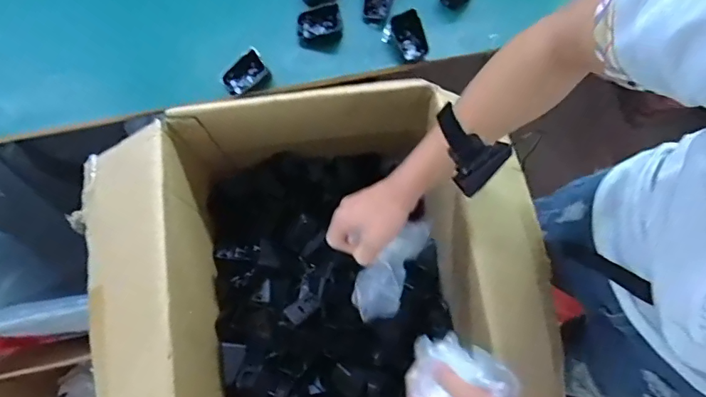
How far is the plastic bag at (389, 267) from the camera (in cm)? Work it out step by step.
Endpoints: (409, 221), (364, 322)
Real size ≈ 13.2 cm
Apparent size = √((409 − 364)² + (322 − 221)²) = 111 px
Focal length ≈ 490 px
Depth = focal length × real size / apparent size = 490 × 13.2 / 111 = 58.3 cm
